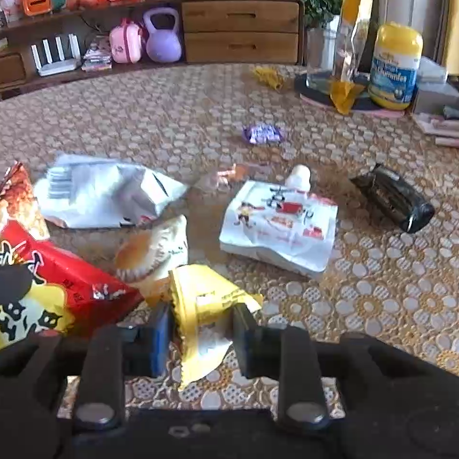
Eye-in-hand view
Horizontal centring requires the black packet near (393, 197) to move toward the left.
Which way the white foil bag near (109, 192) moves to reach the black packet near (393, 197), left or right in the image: right.
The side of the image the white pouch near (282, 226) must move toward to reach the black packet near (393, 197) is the right.
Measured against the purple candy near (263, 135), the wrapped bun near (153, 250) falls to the left in the image.
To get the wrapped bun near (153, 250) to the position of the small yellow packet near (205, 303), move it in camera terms 3.0 centimetres to the right, 1.5 centimetres down and 7.5 centimetres back.
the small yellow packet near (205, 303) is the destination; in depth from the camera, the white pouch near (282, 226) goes closer
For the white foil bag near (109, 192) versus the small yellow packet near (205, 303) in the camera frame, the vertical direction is up.
